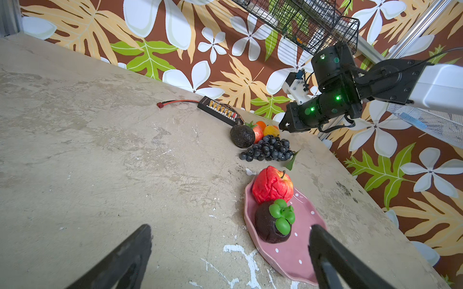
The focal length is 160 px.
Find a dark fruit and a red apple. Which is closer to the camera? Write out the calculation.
Dark fruit: pixel (241, 133), depth ~ 42.4 cm
Red apple: pixel (272, 187), depth ~ 29.0 cm
Compare the depths: 29.0 < 42.4
Closer to the camera: red apple
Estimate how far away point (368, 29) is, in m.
0.614
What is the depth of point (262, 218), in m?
0.257
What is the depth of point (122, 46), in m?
0.491
